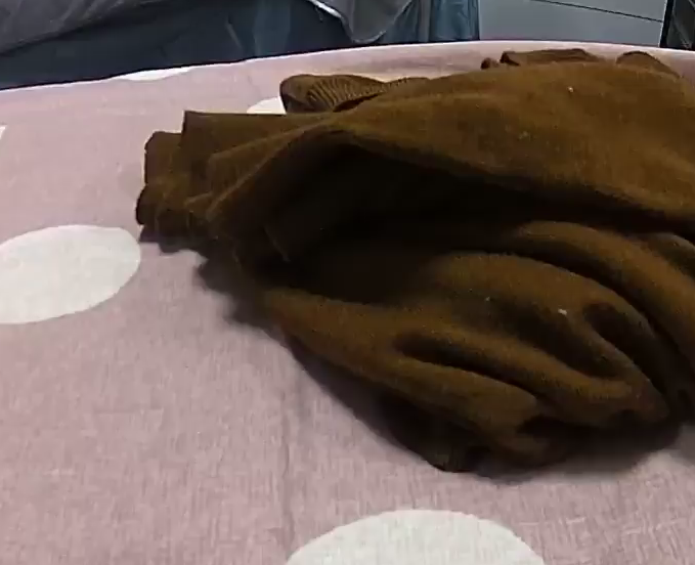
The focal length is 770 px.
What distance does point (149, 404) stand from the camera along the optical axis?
20.0 centimetres

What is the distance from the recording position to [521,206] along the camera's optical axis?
8.24 inches

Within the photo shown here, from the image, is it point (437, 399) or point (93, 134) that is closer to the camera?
point (437, 399)

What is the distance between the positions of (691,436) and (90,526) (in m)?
0.155

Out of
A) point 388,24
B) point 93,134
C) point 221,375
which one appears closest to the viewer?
point 221,375

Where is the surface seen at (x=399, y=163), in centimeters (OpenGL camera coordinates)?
(1.5, 3.4, -21.5)

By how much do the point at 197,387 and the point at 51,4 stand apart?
2.709ft

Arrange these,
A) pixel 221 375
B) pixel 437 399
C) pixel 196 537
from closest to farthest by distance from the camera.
pixel 196 537
pixel 437 399
pixel 221 375

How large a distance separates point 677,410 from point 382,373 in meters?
0.079

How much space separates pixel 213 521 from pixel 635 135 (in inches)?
6.22

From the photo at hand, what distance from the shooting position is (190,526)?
164 millimetres

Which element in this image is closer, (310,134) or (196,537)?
(196,537)

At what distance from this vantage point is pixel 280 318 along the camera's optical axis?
0.749 ft

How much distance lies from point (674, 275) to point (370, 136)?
0.089 m

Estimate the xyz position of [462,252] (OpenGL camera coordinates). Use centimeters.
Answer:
(3.2, 0.9, -21.2)

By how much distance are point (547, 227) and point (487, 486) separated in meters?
0.072

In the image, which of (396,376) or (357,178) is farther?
(357,178)

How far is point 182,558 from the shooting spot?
15.6 cm

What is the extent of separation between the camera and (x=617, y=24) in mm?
1399

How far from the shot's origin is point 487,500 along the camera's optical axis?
0.172 metres

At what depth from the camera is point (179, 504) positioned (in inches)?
6.68

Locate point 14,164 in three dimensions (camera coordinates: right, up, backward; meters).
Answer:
(-0.167, 0.065, -0.361)

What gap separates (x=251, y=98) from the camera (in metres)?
0.445
